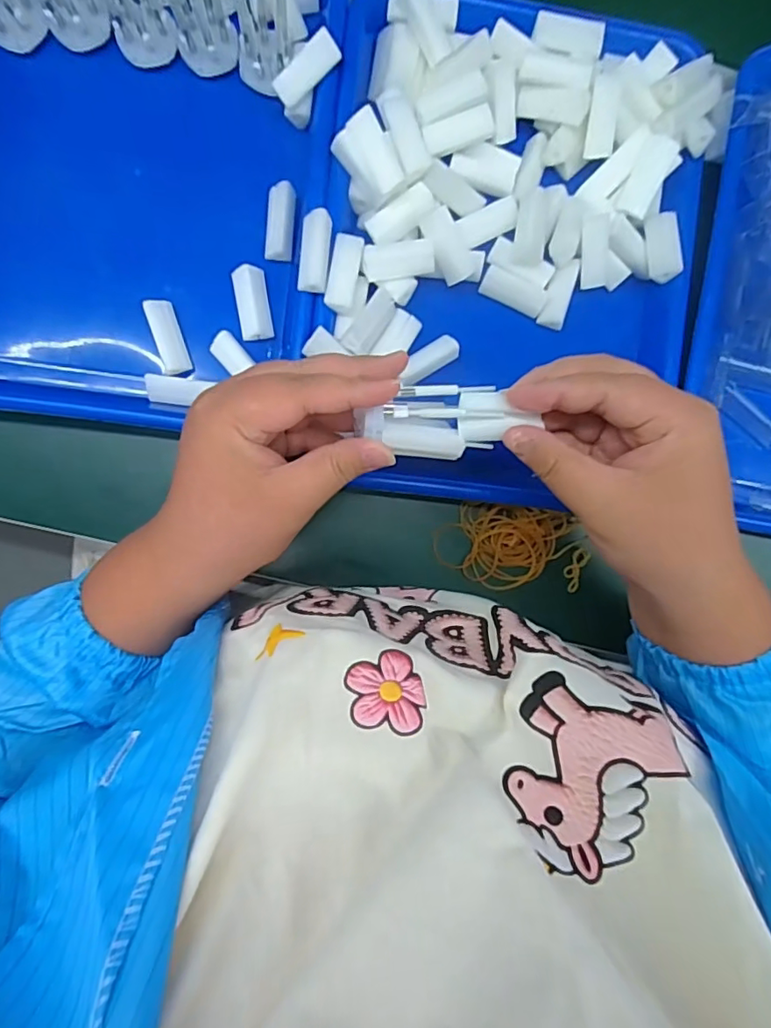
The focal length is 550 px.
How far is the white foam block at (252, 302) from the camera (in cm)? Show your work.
Endpoints: (245, 264), (257, 341)
True size ≈ 5.2 cm
Size in the image = √((257 - 245)² + (341 - 264)²) = 78 px
Depth = focal length · true size / size in the image = 550 · 5.2 / 78 = 36.7 cm
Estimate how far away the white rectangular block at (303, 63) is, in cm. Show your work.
Endpoints: (334, 40), (278, 98)
True size ≈ 5.1 cm
Size in the image = √((334 - 278)² + (98 - 40)²) = 81 px
Depth = focal length · true size / size in the image = 550 · 5.1 / 81 = 34.6 cm
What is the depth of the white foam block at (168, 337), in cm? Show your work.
Endpoints: (155, 300), (181, 375)
True size ≈ 5.2 cm
Size in the image = √((181 - 155)² + (375 - 300)²) = 79 px
Depth = focal length · true size / size in the image = 550 · 5.2 / 79 = 36.2 cm
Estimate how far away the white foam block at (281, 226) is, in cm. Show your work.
Endpoints: (283, 180), (278, 262)
True size ≈ 5.5 cm
Size in the image = √((283 - 278)² + (262 - 180)²) = 82 px
Depth = focal length · true size / size in the image = 550 · 5.5 / 82 = 36.9 cm
